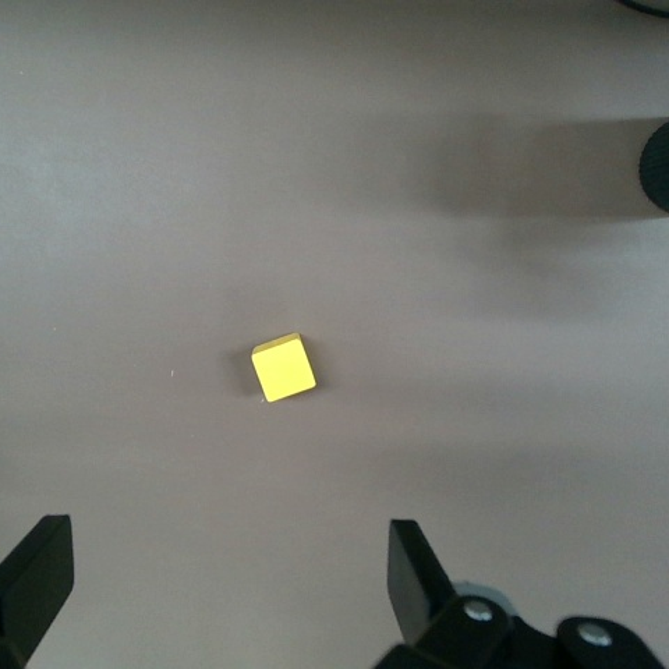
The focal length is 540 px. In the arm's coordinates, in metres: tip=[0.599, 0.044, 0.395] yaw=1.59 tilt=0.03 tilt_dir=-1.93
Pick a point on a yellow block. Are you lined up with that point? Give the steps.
Yellow block: pixel (282, 363)
Spot straight below the gripper: (267, 361)
Error right in the image ~ 0.014 m
Error up in the image ~ -0.001 m
Image right, in the arm's axes = (cos(yaw), sin(yaw)) = (cos(1.59), sin(1.59)) = (-0.019, 1.000)
Image up, in the arm's axes = (-sin(yaw), cos(yaw)) = (-1.000, -0.019)
Move = error right * image right + error up * image up = 0.014 * (-0.019, 1.000) + (-0.001) * (-1.000, -0.019) = (0.001, 0.014) m
Goal = tip + move = (0.599, 0.044) + (0.001, 0.014) = (0.600, 0.058) m
Distance to move = sqrt(0.001**2 + 0.014**2) = 0.014 m
Lined up (within 0.02 m)? 0.014 < 0.02, so yes
